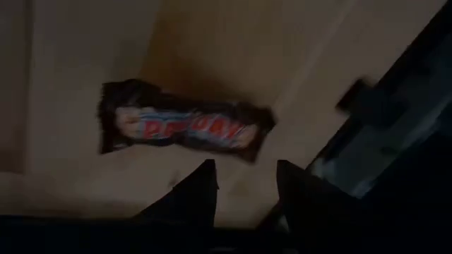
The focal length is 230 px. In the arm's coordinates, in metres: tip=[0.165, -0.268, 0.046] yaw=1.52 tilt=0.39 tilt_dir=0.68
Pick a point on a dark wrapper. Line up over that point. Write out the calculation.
Dark wrapper: at (179, 127)
Going straight down, the gripper lands at: (228, 126)
Error right in the picture: about -0.028 m
Error up in the picture: about 0.004 m
Picture right, in the arm's axes = (cos(yaw), sin(yaw)) = (cos(1.52), sin(1.52)) = (0.051, 0.999)
Picture up, in the arm's axes = (-sin(yaw), cos(yaw)) = (-0.999, 0.051)
Move = error right * picture right + error up * picture up = -0.028 * (0.051, 0.999) + 0.004 * (-0.999, 0.051) = (-0.005, -0.028) m
New position = tip + move = (0.165, -0.268) + (-0.005, -0.028) = (0.160, -0.296) m
Length of the move = sqrt((-0.005)^2 + (-0.028)^2) = 0.028 m
Lined up to begin with (within 0.02 m)? 0.028 >= 0.02, so no
